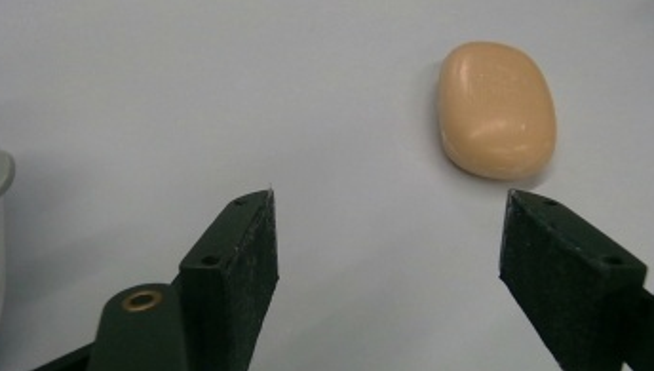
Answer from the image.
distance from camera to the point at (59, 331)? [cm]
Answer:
14.9 centimeters
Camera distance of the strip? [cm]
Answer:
I can't find the strip in this picture.
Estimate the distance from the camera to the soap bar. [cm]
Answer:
19.2 centimeters
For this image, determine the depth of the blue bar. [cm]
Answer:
I don't see any blue bar in this image.
